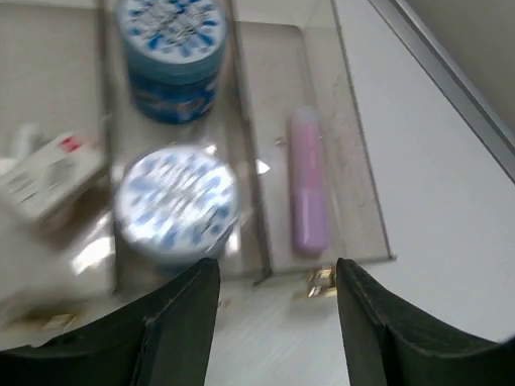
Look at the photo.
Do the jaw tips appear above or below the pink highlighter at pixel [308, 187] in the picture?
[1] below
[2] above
[1]

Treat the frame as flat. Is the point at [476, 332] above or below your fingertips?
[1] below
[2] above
[1]

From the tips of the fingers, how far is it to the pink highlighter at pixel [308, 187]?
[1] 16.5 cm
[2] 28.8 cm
[1]

